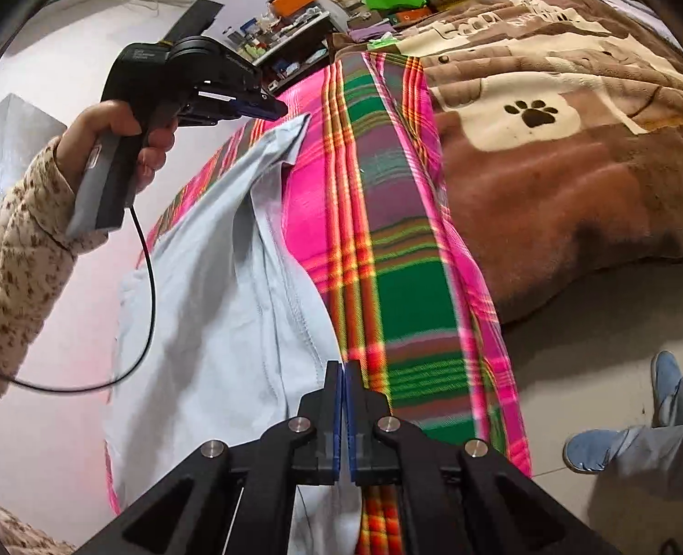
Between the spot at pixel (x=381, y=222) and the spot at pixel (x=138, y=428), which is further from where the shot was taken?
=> the spot at pixel (x=138, y=428)
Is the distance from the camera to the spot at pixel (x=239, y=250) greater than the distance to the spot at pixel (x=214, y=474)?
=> yep
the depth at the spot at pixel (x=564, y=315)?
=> 54.6 cm
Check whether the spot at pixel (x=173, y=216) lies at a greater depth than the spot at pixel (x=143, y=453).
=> yep
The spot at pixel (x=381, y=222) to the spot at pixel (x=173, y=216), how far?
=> 54.7 cm
